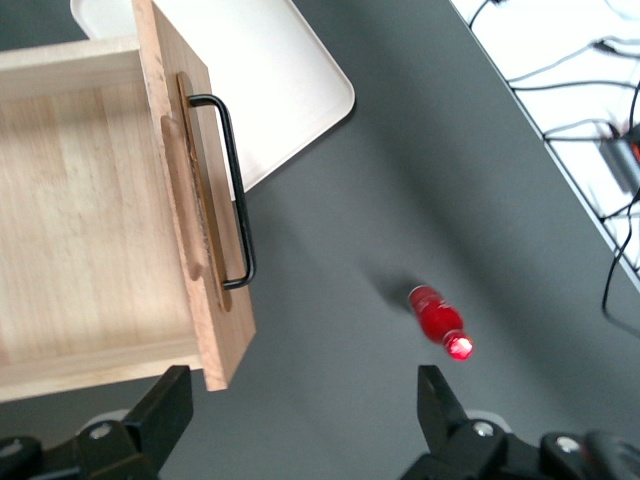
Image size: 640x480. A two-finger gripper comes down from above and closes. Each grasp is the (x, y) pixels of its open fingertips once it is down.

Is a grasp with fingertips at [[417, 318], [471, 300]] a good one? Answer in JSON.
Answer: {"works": false, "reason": "misses"}

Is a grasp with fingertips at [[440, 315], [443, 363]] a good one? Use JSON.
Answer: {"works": true}

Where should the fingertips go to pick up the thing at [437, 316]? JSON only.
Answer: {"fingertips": [[432, 349], [466, 321]]}

